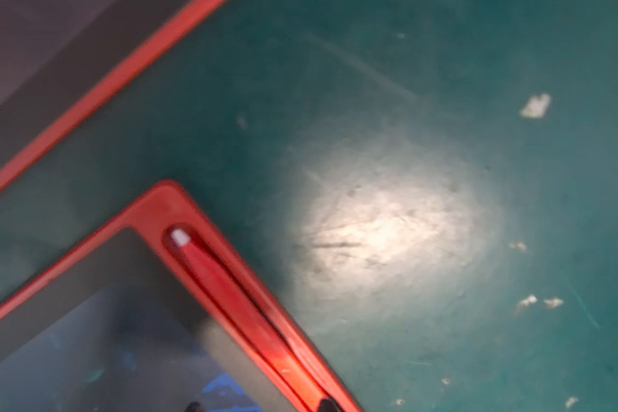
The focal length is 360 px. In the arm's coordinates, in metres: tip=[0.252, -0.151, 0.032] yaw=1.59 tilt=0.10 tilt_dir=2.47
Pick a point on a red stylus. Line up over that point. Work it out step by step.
Red stylus: pixel (236, 300)
Going straight down, the gripper lands at: (257, 357)
Offset right in the image: about -0.006 m
Offset up in the image: about 0.020 m
Image right, in the arm's axes = (cos(yaw), sin(yaw)) = (cos(1.59), sin(1.59)) = (-0.019, 1.000)
Image up, in the arm's axes = (-sin(yaw), cos(yaw)) = (-1.000, -0.019)
Move = offset right * image right + offset up * image up = -0.006 * (-0.019, 1.000) + 0.020 * (-1.000, -0.019) = (-0.020, -0.006) m
Target = tip + move = (0.252, -0.151) + (-0.020, -0.006) = (0.232, -0.157) m
Length of the move = sqrt((-0.020)^2 + (-0.006)^2) = 0.021 m
Lined up already (within 0.02 m)? 0.021 >= 0.02, so no
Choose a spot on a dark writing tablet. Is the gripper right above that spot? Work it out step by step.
Dark writing tablet: pixel (19, 401)
Going straight down, the gripper lands at: (257, 357)
Offset right in the image: about -0.074 m
Offset up in the image: about -0.012 m
Image right, in the arm's axes = (cos(yaw), sin(yaw)) = (cos(1.59), sin(1.59)) = (-0.019, 1.000)
Image up, in the arm's axes = (-sin(yaw), cos(yaw)) = (-1.000, -0.019)
Move = offset right * image right + offset up * image up = -0.074 * (-0.019, 1.000) + (-0.012) * (-1.000, -0.019) = (0.013, -0.074) m
Target = tip + move = (0.252, -0.151) + (0.013, -0.074) = (0.265, -0.225) m
Length of the move = sqrt(0.013^2 + (-0.074)^2) = 0.075 m
Lined up (within 0.02 m)? 0.075 >= 0.02, so no
